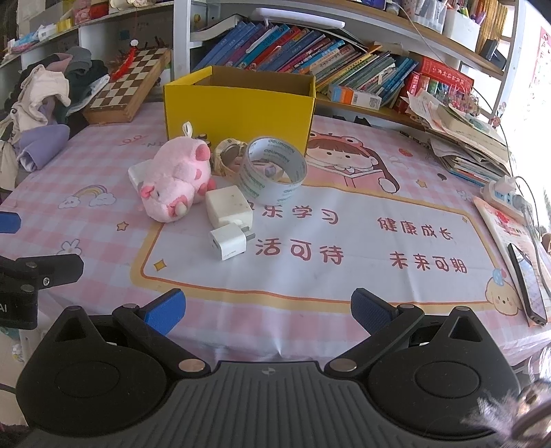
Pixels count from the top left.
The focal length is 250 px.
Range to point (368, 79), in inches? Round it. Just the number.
24
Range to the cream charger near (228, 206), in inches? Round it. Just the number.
11
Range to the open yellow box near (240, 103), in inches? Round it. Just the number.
14
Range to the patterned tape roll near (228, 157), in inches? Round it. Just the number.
14
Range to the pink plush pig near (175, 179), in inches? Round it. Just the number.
11
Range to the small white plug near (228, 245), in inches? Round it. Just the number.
10
